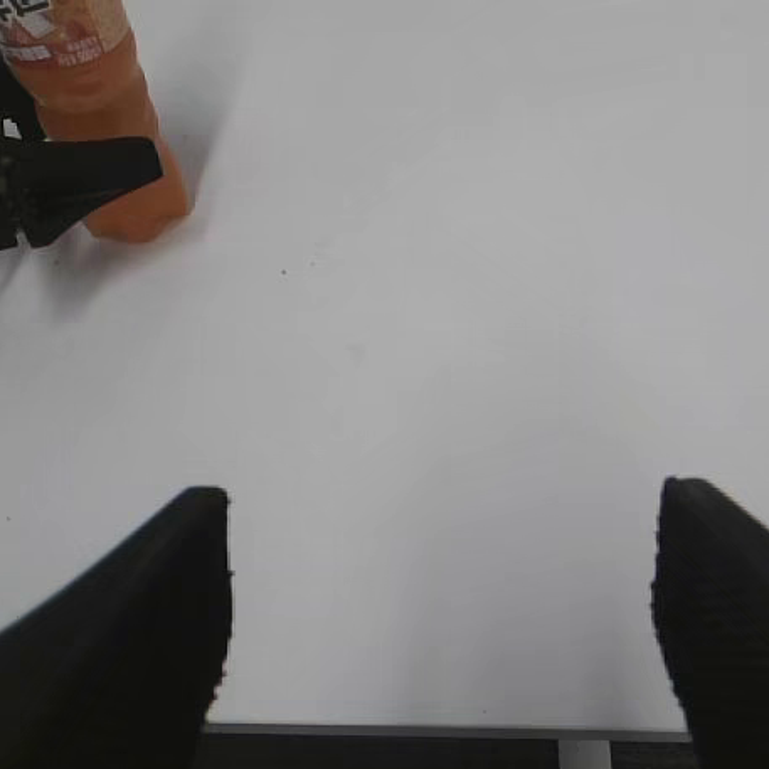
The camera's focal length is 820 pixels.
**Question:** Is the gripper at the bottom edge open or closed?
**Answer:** Open, fingers wide apart

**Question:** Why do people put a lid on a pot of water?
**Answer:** A lid traps heat, so the water boils sooner.

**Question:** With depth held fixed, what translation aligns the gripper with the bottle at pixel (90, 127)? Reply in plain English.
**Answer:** Translate 17.0 centimetres to the left and 1.3 centimetres up.

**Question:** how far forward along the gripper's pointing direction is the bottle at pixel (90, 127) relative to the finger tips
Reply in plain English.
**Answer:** I'd say 32.9 centimetres.

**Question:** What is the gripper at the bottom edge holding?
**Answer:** Nothing

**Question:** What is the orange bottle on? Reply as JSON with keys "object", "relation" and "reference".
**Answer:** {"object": "orange bottle", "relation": "on", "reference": "white tabletop"}

